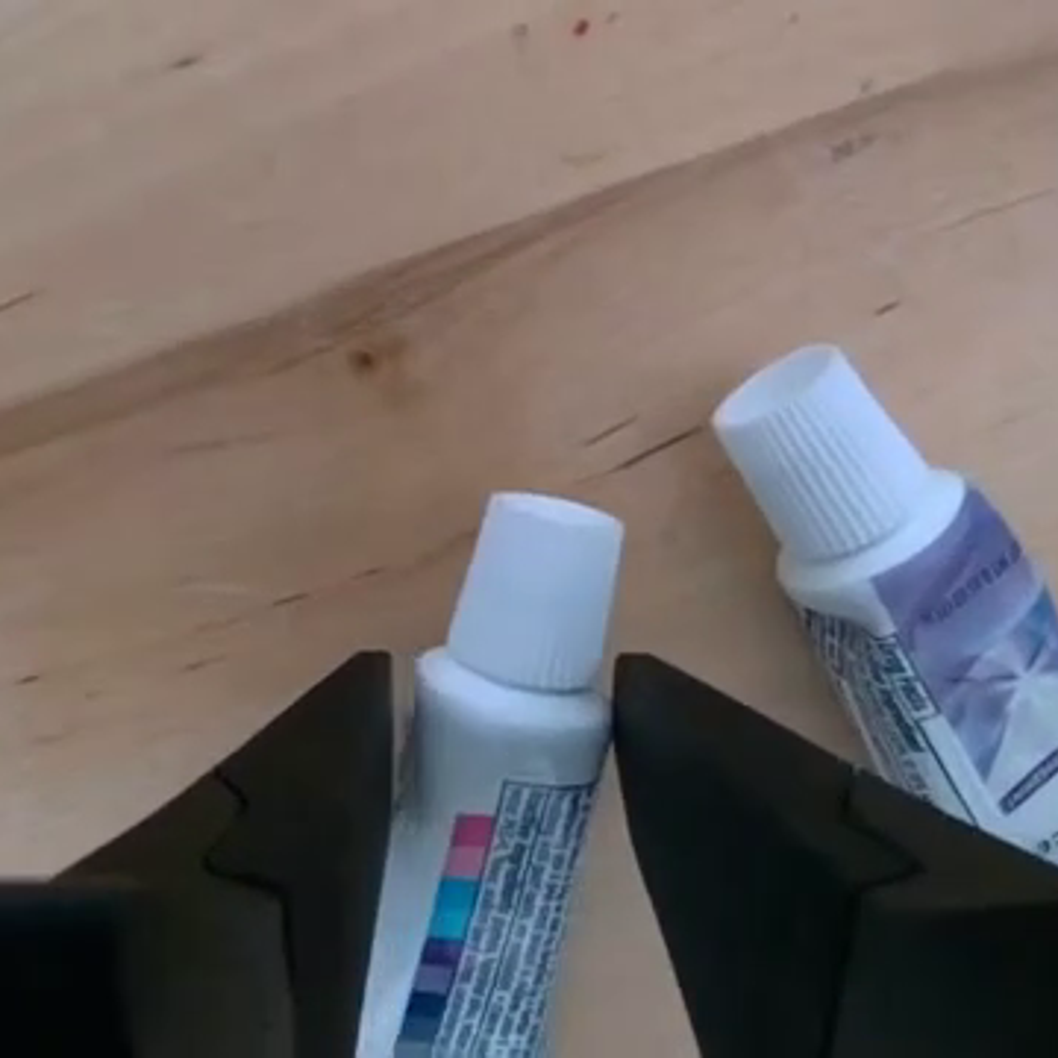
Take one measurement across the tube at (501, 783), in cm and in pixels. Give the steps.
Real size: about 2.0 cm
Endpoints: (405, 768), (590, 798)
Size in the image = sqrt((590 - 405)^2 + (798 - 768)^2) = 187 px
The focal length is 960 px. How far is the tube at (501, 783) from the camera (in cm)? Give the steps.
Depth = focal length * real size / size in the image = 960 * 2.0 / 187 = 10.3 cm
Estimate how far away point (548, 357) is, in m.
0.112
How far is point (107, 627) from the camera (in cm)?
11.5
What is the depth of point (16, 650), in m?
0.116
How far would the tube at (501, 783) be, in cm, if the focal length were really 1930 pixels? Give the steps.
Depth = focal length * real size / size in the image = 1930 * 2.0 / 187 = 20.6 cm
